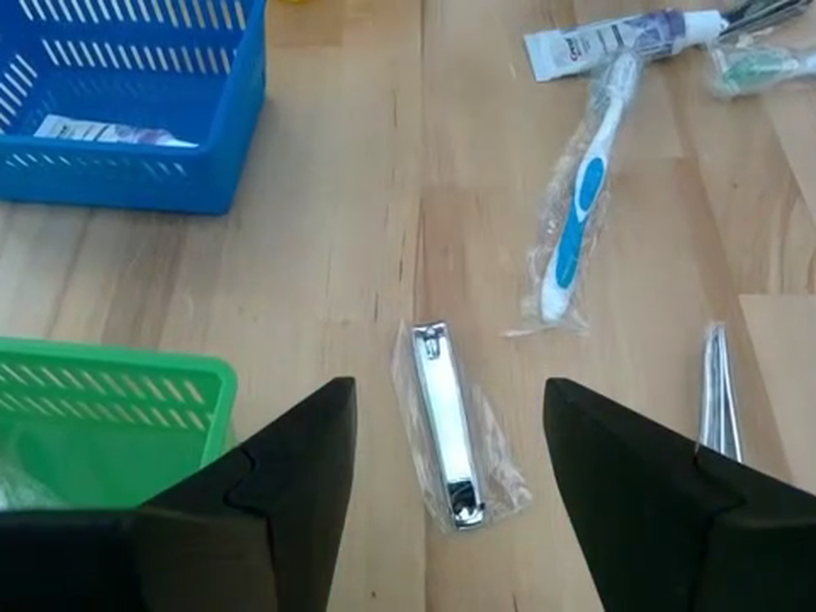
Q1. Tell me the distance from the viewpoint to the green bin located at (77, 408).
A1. ~19.7 cm

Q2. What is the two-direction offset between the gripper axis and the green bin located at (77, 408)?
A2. left by 12.8 cm / down by 4.5 cm

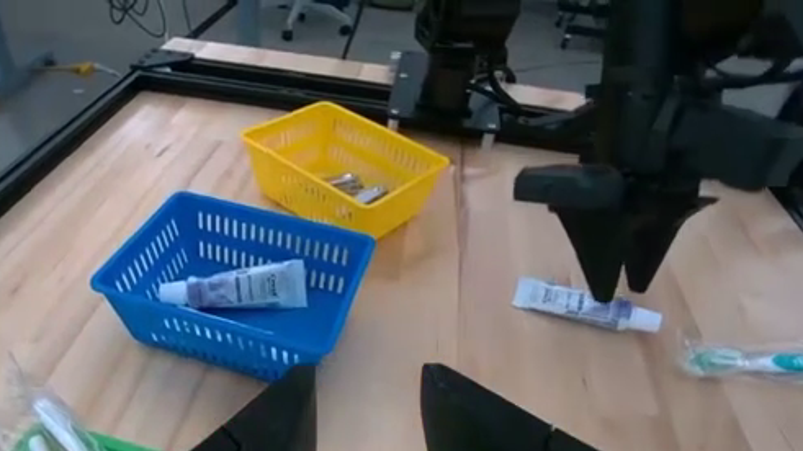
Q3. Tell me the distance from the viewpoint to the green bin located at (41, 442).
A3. ~23.0 cm

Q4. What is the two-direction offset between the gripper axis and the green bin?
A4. left by 13.3 cm / down by 8.2 cm

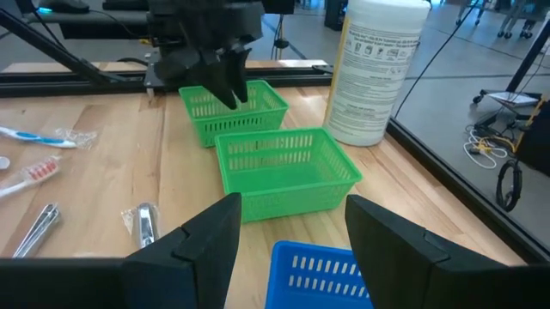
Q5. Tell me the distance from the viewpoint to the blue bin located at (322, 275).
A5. ~24.0 cm

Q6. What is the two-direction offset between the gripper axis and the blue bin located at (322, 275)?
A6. right by 3.2 cm / down by 12.5 cm

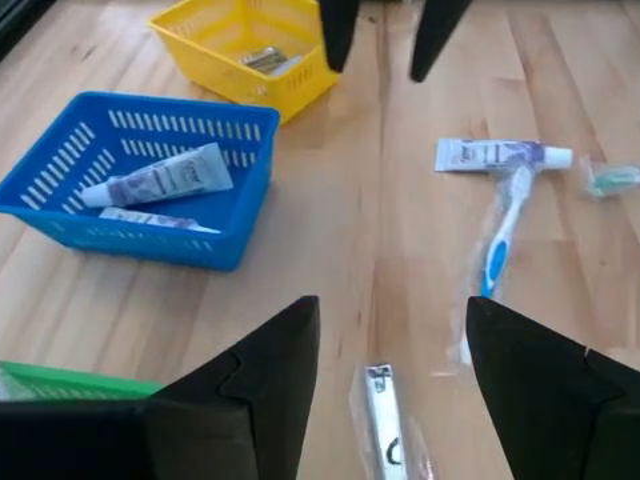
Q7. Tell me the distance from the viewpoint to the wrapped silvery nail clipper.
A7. ~22.5 cm

